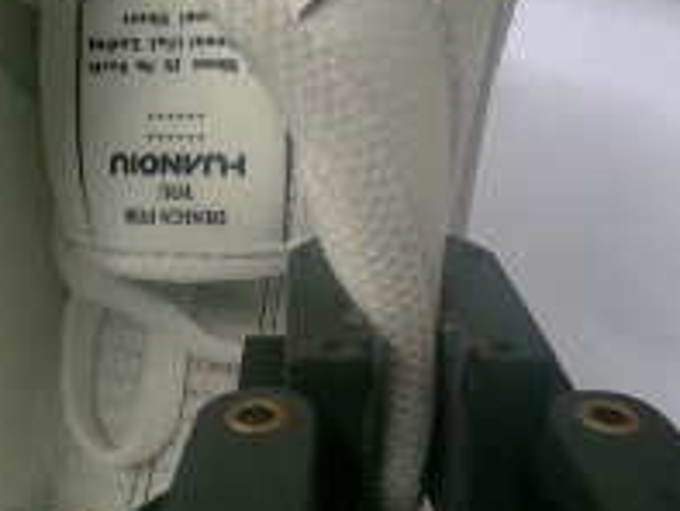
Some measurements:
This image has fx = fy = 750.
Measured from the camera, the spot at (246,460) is 6.5 cm away.
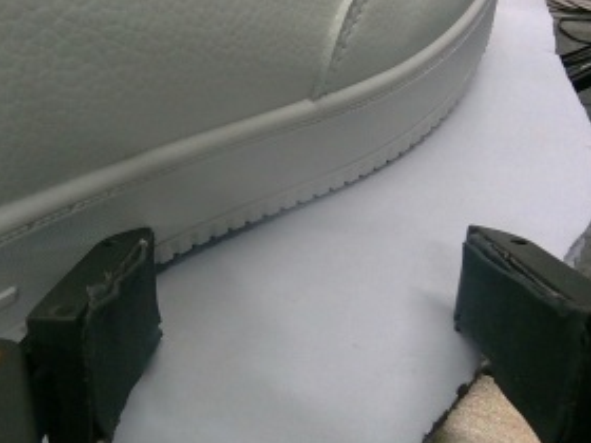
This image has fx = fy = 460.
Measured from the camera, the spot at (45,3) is 6.3 cm away.
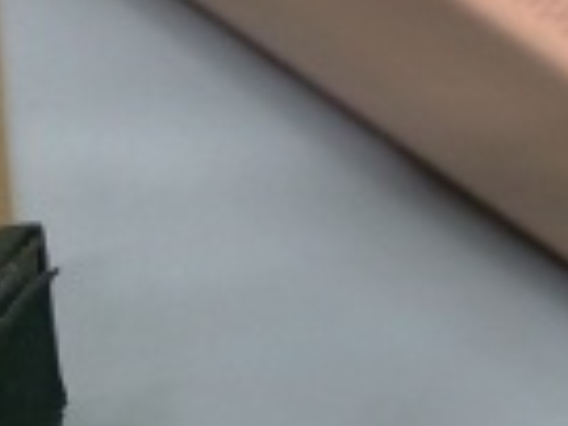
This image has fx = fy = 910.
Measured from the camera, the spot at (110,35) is 15.8 cm away.
